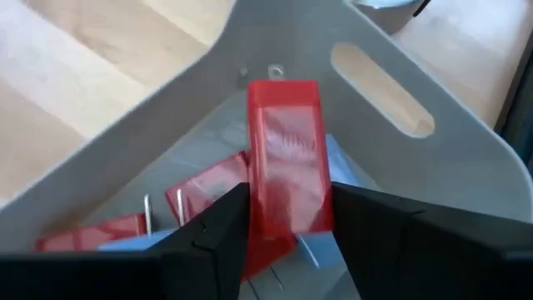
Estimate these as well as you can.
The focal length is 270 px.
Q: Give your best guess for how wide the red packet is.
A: About 2.8 cm.
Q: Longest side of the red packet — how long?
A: About 5.7 cm.
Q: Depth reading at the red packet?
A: About 9.5 cm.
